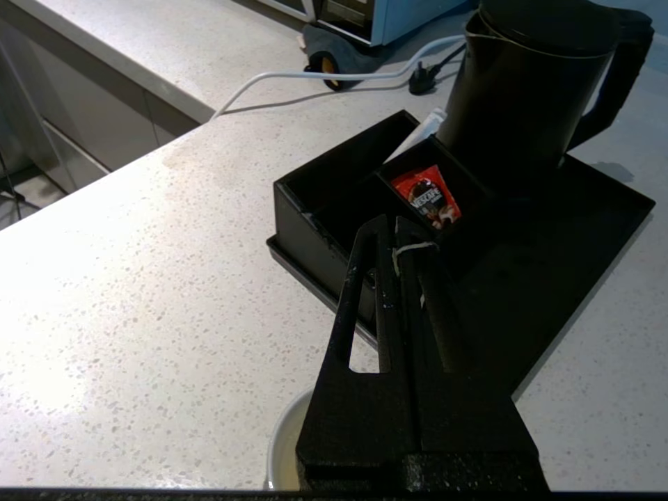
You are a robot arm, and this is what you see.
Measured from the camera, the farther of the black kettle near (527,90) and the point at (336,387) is the black kettle near (527,90).
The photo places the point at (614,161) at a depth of 546 mm.
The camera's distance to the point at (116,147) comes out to 957 mm.
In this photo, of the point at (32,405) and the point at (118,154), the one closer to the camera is the point at (32,405).
